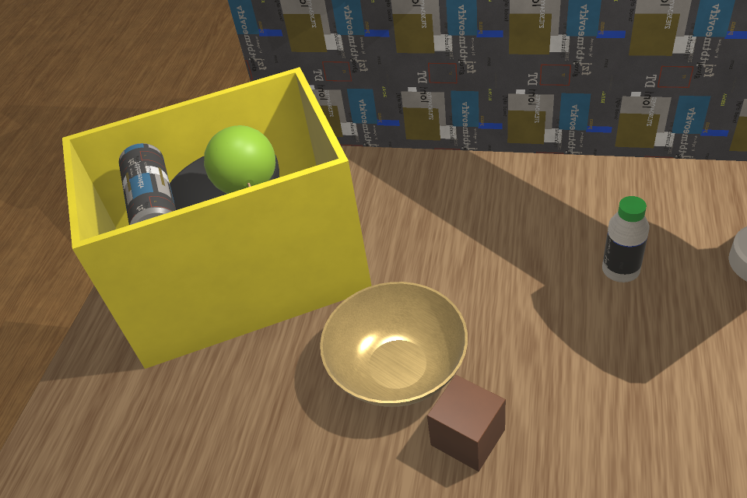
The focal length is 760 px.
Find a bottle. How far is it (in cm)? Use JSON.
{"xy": [626, 240], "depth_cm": 88.5}
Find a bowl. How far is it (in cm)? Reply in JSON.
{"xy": [394, 343], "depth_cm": 91.2}
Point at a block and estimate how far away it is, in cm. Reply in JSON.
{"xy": [467, 422], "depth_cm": 76.3}
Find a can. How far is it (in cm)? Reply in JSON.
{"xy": [145, 183], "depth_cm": 85.2}
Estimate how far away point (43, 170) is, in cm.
268.2
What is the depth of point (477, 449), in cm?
75.7
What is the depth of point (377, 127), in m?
1.584
